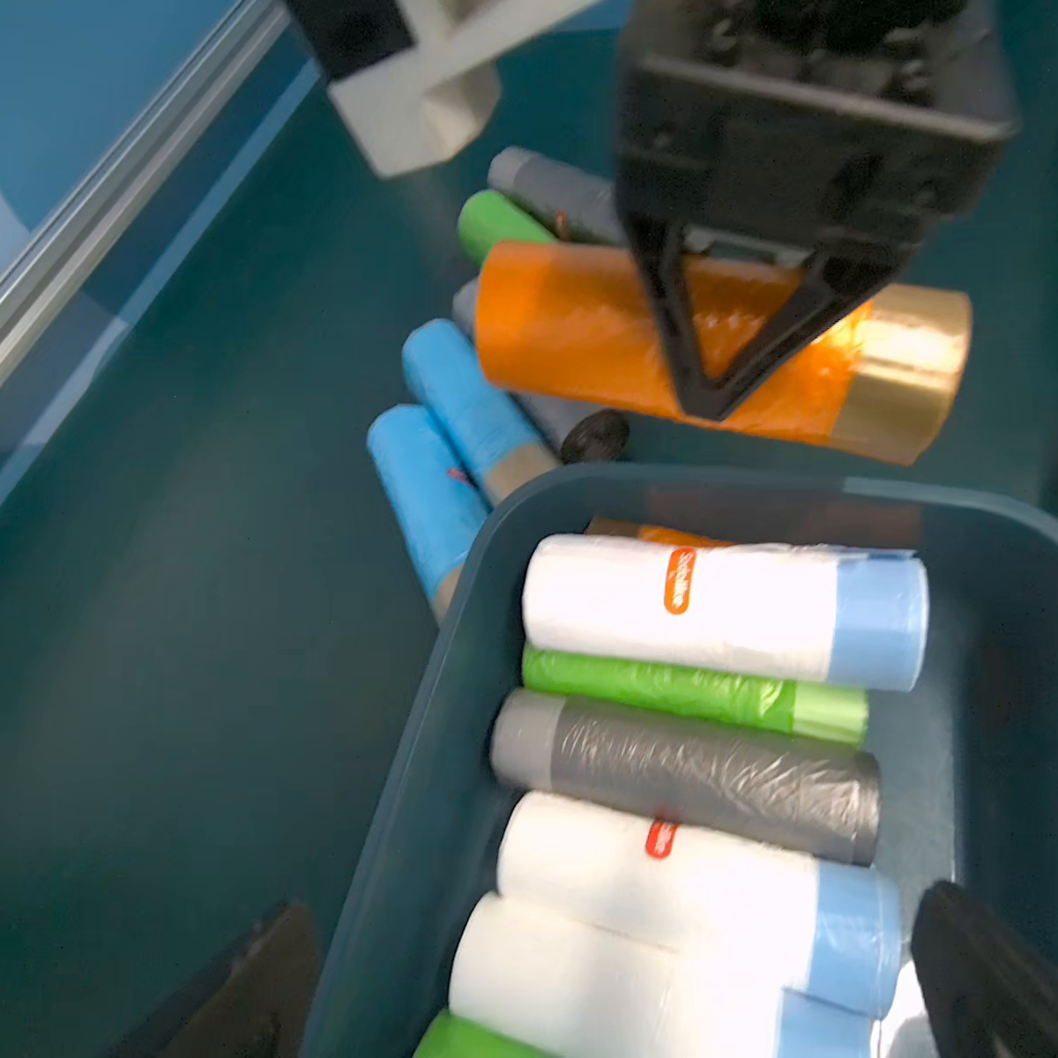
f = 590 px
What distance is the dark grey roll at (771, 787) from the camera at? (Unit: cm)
22.4 cm.
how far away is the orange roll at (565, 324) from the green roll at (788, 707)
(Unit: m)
0.160 m.
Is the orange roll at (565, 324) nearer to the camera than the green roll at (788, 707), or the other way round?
The orange roll.
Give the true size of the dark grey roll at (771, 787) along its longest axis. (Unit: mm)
154 mm.
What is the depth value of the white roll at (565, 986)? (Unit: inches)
8.3 in.
